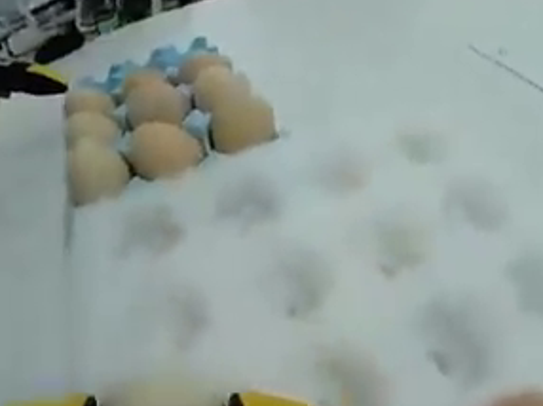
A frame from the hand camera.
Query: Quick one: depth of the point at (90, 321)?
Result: 156 mm
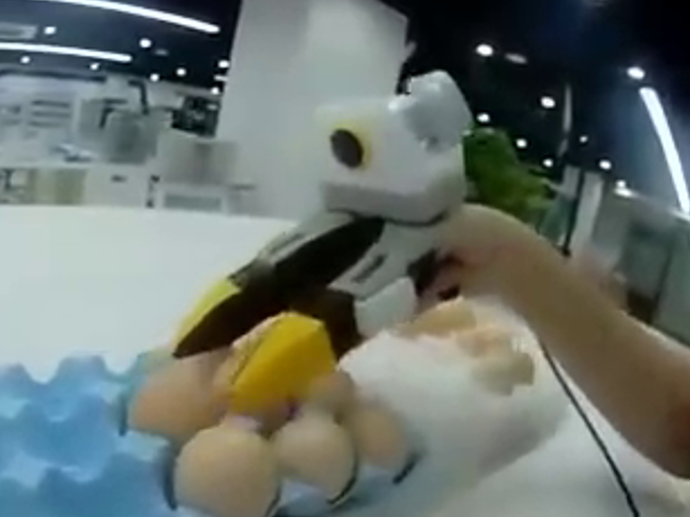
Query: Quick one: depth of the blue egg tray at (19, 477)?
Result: 126 mm
